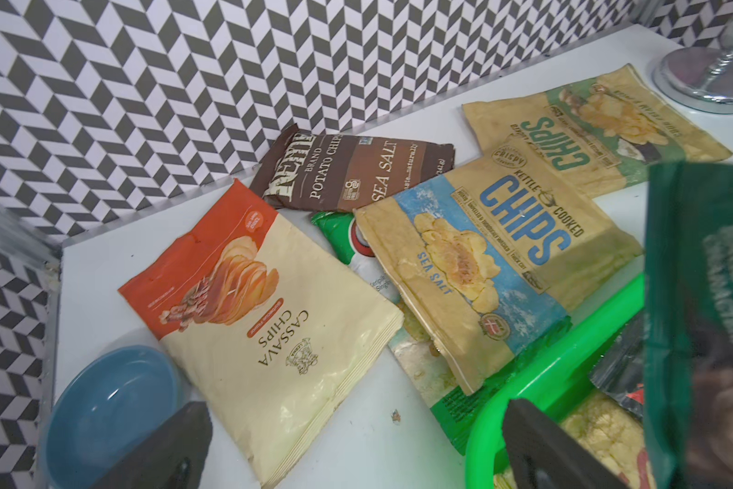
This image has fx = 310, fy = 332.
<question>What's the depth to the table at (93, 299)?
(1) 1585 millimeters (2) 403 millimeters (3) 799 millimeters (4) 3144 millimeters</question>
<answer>2</answer>
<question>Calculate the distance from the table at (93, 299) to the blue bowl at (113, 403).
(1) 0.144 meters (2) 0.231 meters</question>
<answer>1</answer>
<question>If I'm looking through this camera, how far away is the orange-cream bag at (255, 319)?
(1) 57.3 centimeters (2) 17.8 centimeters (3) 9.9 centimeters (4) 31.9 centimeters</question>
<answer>4</answer>
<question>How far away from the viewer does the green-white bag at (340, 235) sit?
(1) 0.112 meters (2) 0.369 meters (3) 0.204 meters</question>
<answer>2</answer>
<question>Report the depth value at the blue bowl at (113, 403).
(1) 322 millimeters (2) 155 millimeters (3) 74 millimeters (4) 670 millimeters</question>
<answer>1</answer>
